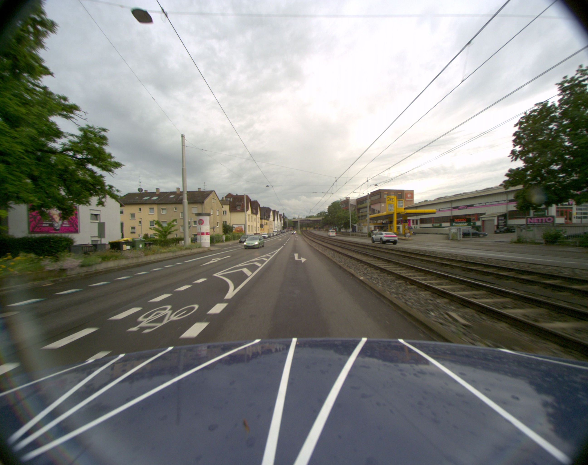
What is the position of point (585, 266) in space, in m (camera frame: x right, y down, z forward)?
(13.58, 1.47, 9.67)

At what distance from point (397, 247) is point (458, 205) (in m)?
52.1

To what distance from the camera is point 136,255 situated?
1297cm

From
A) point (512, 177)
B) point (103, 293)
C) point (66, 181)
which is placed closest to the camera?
point (103, 293)

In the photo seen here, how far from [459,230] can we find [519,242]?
6.80 m

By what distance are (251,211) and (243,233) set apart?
1269 cm

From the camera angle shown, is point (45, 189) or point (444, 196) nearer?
point (45, 189)

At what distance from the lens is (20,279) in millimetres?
7283

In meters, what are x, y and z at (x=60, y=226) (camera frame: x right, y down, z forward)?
(-20.25, -0.67, 17.84)

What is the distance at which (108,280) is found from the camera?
28.5 feet

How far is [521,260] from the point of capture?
477 inches

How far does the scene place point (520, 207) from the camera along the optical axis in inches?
622

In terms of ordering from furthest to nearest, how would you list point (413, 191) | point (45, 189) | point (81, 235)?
point (413, 191), point (81, 235), point (45, 189)

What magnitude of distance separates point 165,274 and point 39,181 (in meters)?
9.37

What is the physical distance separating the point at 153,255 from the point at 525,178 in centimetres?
2783

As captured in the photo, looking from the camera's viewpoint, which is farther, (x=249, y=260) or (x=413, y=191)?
(x=413, y=191)

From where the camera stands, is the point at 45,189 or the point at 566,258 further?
the point at 566,258

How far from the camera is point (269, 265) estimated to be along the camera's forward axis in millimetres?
11048

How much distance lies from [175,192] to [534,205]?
5395 cm

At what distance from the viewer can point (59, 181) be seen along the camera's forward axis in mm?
12652

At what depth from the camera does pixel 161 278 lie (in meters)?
8.85

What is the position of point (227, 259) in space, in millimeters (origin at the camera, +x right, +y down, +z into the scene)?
(-4806, 1745, 14699)

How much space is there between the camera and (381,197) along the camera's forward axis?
7642cm
